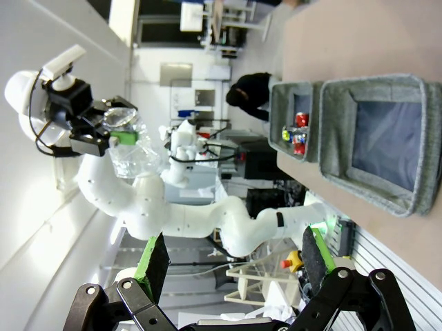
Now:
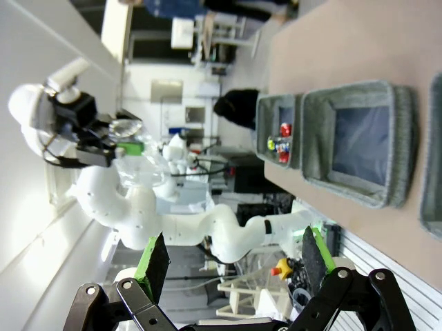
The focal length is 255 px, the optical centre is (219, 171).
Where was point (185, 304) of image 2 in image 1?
[193, 289]
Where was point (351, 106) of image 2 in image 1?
[374, 99]
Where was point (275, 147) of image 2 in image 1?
[290, 138]
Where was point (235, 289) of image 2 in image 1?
[243, 275]
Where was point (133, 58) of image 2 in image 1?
[142, 42]
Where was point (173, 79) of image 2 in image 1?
[183, 62]
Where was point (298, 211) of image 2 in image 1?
[312, 203]
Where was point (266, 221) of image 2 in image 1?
[278, 214]
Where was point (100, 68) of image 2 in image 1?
[108, 52]
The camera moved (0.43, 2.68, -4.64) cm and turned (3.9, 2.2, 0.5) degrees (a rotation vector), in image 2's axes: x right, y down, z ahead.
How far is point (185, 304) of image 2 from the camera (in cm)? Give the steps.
In image 1: (193, 289)
Lens distortion: too large to triangulate
Depth ≈ 353.1 cm
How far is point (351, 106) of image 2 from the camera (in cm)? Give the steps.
In image 1: (374, 99)
Lens distortion: too large to triangulate
Depth ≈ 51.4 cm
